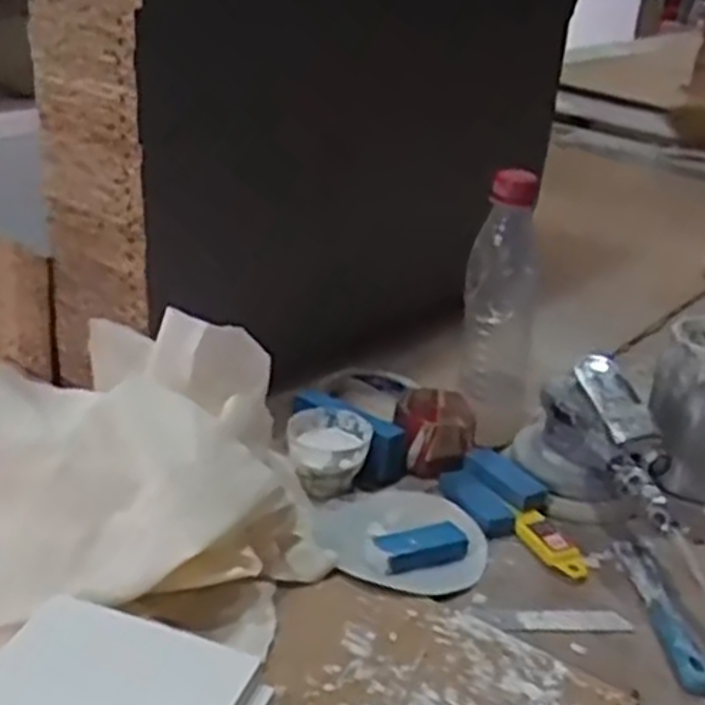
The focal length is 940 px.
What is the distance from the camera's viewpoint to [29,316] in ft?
2.72

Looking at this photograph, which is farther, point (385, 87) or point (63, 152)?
point (385, 87)

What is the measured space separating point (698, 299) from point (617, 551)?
25.09 inches

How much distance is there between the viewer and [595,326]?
1139 millimetres

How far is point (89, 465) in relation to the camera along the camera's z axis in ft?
1.75

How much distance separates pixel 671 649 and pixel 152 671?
311mm

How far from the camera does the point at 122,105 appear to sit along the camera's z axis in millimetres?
641

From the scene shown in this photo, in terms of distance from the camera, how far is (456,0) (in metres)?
0.91

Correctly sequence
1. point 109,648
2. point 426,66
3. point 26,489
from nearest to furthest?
point 109,648 < point 26,489 < point 426,66

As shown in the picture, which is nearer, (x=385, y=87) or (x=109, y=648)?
(x=109, y=648)

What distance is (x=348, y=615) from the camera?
57.0cm

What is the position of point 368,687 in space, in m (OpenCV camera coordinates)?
(0.009, 0.188, 0.519)

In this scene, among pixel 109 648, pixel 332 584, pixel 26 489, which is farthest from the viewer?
pixel 332 584

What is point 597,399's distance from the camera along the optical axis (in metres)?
0.67

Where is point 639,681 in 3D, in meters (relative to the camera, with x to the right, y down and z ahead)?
(0.168, 0.192, 0.539)

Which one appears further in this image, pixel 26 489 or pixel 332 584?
pixel 332 584

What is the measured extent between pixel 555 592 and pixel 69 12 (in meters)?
0.52

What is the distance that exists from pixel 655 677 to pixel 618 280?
2.363ft

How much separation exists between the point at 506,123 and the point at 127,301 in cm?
62.3

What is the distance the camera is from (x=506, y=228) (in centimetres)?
71.4

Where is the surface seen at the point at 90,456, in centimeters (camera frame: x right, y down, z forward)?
(-15.0, 6.0, 53.6)

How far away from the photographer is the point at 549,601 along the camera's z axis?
610 mm

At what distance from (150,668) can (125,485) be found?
10.5 cm
